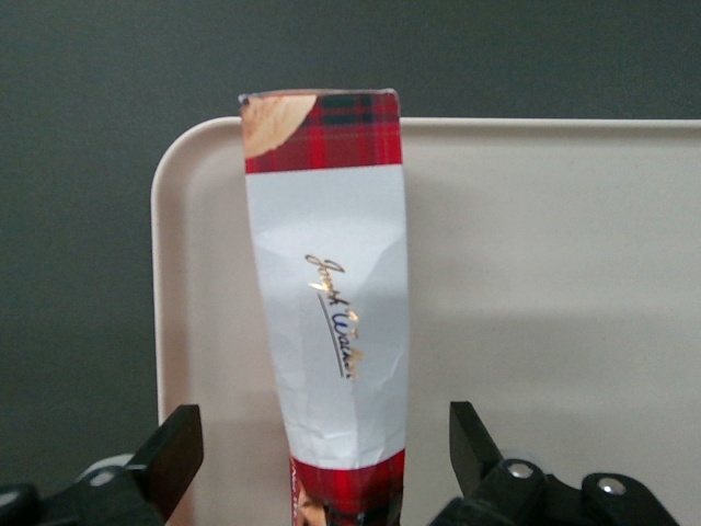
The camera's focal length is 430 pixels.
1. gripper pushed 4.4 centimeters where it points... still short of the tray at pixel (548, 275)?
No.
2. Estimate the left/right move needed to align the gripper with the box at pixel (330, 308).
Right: 0.6 centimeters.
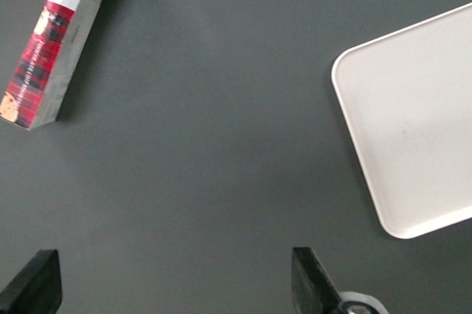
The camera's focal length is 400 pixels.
3. gripper pushed 20 centimeters where it points... still short of the red cookie box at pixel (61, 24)?
Yes.
4. Estimate the left/right move needed to align the gripper with the red cookie box.
Left: 13.9 centimeters.
